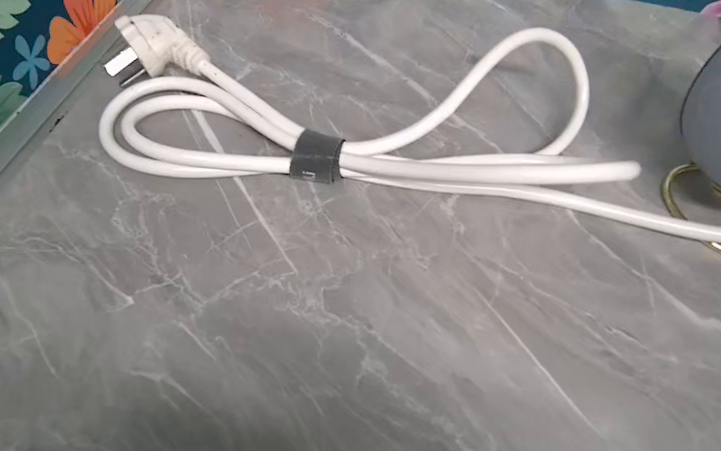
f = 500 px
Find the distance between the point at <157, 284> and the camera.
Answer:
Roughly 8.1 inches from the viewpoint.
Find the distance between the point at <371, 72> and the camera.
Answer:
Roughly 12.5 inches from the viewpoint.
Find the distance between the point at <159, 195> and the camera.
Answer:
Roughly 9.2 inches from the viewpoint.
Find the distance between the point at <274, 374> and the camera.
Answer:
Roughly 7.4 inches from the viewpoint.
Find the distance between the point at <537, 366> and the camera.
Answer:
Roughly 8.2 inches from the viewpoint.
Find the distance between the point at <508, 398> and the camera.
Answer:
Roughly 7.8 inches from the viewpoint.
